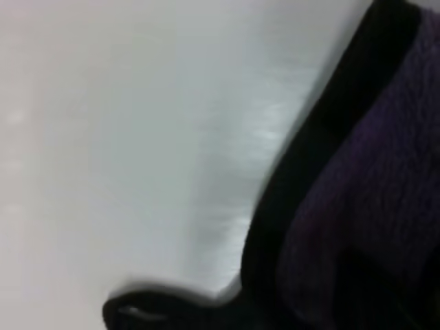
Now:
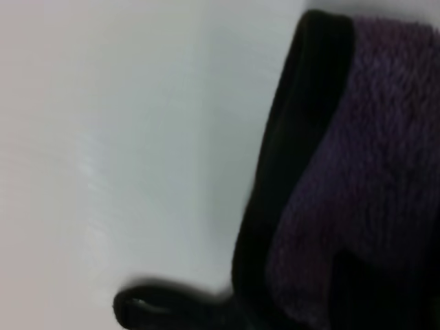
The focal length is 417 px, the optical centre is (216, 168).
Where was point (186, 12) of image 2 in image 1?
out of view
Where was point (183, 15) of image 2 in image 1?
out of view
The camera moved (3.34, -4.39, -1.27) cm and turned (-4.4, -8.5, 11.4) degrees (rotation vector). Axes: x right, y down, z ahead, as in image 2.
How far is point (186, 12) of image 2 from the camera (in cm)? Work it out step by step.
Same point in image 1: out of view, so can't triangulate
Estimated depth ≈ 11.5 cm
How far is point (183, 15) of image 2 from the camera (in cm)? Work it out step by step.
Same point in image 1: out of view, so can't triangulate
Estimated depth ≈ 11.5 cm
